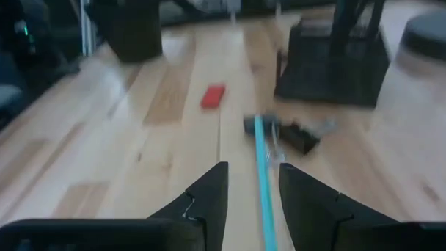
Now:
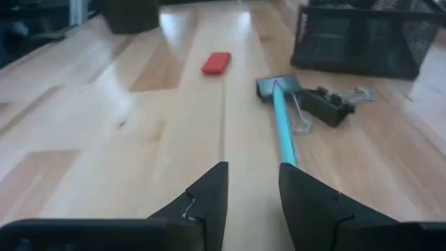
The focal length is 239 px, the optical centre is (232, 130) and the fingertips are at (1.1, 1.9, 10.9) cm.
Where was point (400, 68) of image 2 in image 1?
[361, 100]
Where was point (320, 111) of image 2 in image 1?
[294, 140]
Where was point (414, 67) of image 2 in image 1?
[373, 99]
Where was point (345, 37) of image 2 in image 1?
[321, 68]
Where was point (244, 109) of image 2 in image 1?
[235, 143]
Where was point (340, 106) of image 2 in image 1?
[308, 139]
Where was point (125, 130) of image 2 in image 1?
[142, 162]
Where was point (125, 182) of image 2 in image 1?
[147, 207]
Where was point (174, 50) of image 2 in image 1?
[176, 80]
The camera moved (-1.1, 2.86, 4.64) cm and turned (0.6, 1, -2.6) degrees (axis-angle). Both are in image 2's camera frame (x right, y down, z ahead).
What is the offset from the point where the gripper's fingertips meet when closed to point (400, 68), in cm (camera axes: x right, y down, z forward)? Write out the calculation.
In image 1: (361, 100)
Lens distortion: small
With the camera's turn undone = (361, 100) rotated by (-0.6, -1, 2.6) degrees = (357, 109)
Disparity in x = 357 - 400 = -43 px
Pixels from centre = 357 - 232 = 125 px
Depth = (focal length · move right - pixels from centre · move ahead) / disparity = (239 · (-1.1) - 125 · 4.64) / (-43) = (-262.9 - 580) / (-43) = -842.9 / (-43) = 19.6 cm
Right of the camera ≈ 14.0 cm
Down from the camera ≈ -5.1 cm
Offset = (right, down, depth) - fingertips = (14.0, -5.1, 19.6) - (1.1, 1.9, 10.9) = (12.9, -7.0, 8.7) cm
If I closed now, would that point be between the fingertips? no
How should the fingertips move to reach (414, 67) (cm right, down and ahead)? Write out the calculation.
In image 1: (373, 99)
Lens distortion: small
With the camera's turn undone = (373, 99) rotated by (-0.6, -1, 2.6) degrees = (368, 108)
Disparity in x = 368 - 414 = -46 px
Pixels from centre = 368 - 232 = 136 px
Depth = (focal length · move right - pixels from centre · move ahead) / disparity = (239 · (-1.1) - 136 · 4.64) / (-46) = (-262.9 - 631.04) / (-46) = -893.94 / (-46) = 19.4 cm
Right of the camera ≈ 15.0 cm
Down from the camera ≈ -5.1 cm
Offset = (right, down, depth) - fingertips = (15.0, -5.1, 19.4) - (1.1, 1.9, 10.9) = (13.9, -7.0, 8.5) cm
If I closed now, would that point be between the fingertips? no
